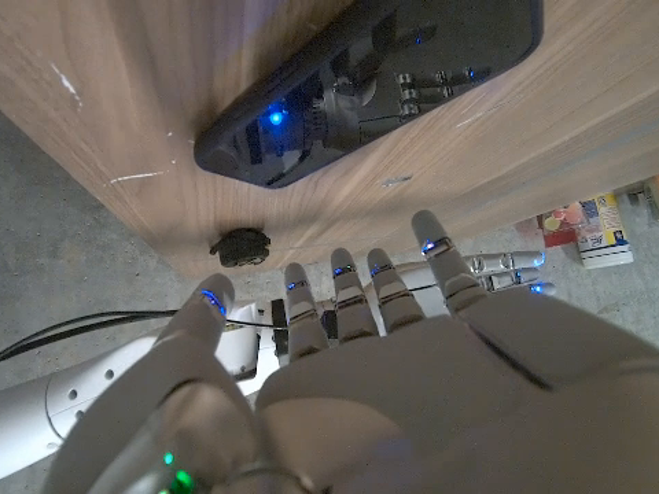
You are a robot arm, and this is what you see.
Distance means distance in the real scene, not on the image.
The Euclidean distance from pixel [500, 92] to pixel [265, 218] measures 237 millimeters.
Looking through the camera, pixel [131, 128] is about 152 millimeters away.
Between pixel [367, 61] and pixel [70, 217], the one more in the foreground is pixel [367, 61].
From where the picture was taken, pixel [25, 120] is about 130 millimeters away.
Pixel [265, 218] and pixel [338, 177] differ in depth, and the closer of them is pixel [338, 177].
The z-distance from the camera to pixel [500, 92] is 204 millimeters.
